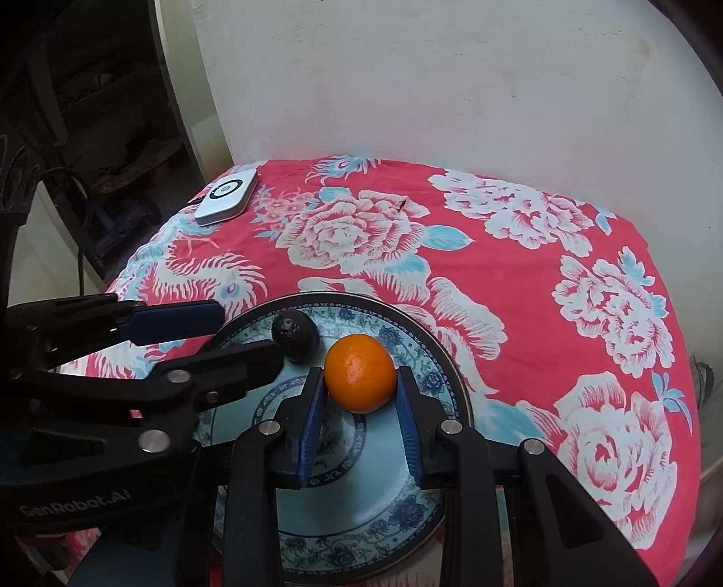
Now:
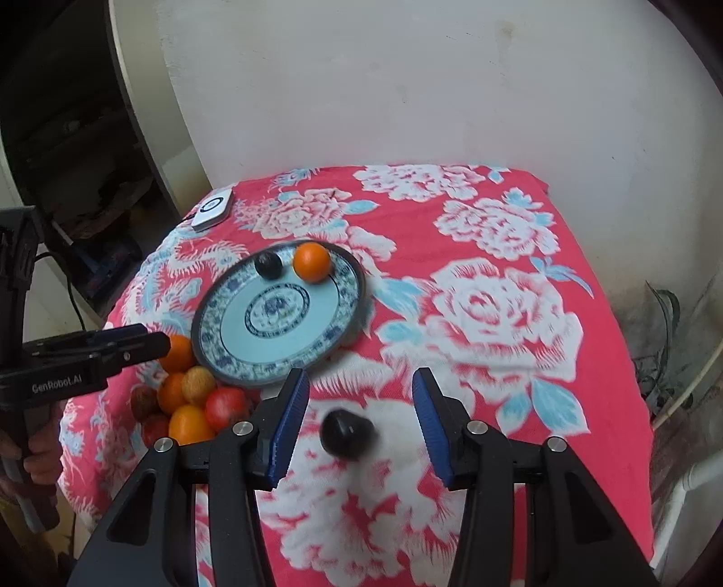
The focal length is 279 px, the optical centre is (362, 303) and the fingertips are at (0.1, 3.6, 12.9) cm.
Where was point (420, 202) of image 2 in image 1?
[529, 250]
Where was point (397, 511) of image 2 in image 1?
out of view
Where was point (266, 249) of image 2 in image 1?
[294, 299]
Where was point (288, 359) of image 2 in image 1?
[325, 539]
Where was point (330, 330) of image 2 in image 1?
[403, 505]
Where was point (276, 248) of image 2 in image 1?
[310, 305]
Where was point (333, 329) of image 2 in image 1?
[407, 504]
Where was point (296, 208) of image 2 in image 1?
[346, 218]
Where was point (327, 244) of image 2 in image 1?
[396, 312]
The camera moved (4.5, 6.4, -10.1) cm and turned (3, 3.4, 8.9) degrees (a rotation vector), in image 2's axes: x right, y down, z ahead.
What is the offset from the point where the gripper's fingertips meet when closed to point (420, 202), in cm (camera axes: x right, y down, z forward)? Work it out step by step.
In image 1: (529, 250)
Lens distortion: too large to triangulate
Depth ≈ 29.5 cm
Right of the camera ≈ 6.5 cm
Down from the camera ≈ -11.4 cm
Offset = (right, down, depth) - fingertips = (6.5, -11.4, 29.5) - (0.1, 3.6, 12.9) = (6.4, -15.0, 16.6) cm
Is that point where the fingertips would close? no
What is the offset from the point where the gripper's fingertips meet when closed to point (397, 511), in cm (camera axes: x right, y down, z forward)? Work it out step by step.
In image 1: out of view, so can't triangulate
Depth ≈ 11.3 cm
Right of the camera ≈ 1.8 cm
Down from the camera ≈ 10.7 cm
Offset = (right, down, depth) - fingertips = (1.8, 10.7, 11.3) - (0.1, 3.6, 12.9) = (1.7, 7.1, -1.6) cm
Is that point where the fingertips would close? no
